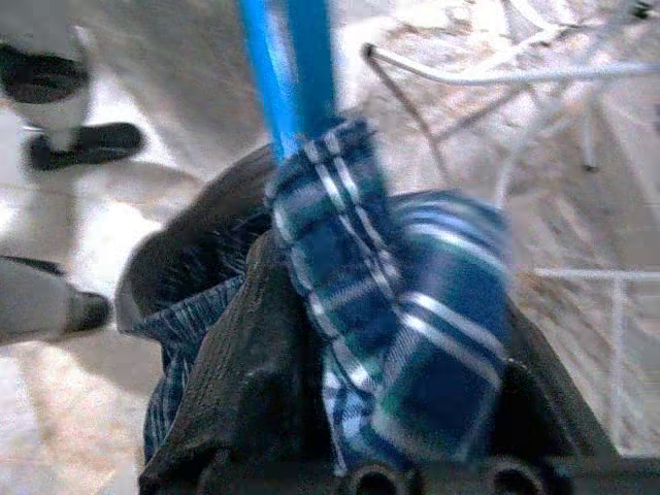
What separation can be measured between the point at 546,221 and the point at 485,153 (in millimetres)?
258

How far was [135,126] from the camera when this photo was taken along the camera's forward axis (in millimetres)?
782

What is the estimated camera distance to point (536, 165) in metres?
1.14

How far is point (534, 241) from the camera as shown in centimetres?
110.4

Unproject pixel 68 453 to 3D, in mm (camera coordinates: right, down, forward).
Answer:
(-421, 338, 675)

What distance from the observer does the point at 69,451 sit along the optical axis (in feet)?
2.22

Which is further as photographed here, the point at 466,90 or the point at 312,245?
the point at 466,90

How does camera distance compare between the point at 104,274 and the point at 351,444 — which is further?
the point at 104,274

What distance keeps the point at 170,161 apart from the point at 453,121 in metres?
0.69

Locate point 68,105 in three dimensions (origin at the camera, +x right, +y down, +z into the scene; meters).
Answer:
(-0.294, -0.155, 0.469)

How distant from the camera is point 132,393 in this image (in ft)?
2.36

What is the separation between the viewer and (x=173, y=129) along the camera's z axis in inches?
32.08

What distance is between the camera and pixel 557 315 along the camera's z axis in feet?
3.63

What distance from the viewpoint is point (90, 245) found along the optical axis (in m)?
0.73

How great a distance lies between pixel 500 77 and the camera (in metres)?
0.83

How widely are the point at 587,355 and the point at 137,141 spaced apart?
1.22 m

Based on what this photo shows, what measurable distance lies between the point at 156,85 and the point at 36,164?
0.860 ft

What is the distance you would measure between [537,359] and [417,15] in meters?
1.17

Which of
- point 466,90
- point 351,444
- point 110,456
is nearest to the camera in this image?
point 351,444

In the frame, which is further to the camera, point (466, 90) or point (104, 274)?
point (466, 90)

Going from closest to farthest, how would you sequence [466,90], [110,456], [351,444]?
[351,444]
[110,456]
[466,90]

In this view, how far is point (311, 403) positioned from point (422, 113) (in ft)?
3.44

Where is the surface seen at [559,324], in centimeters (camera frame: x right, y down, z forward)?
(61.0, 21.4, 110.5)
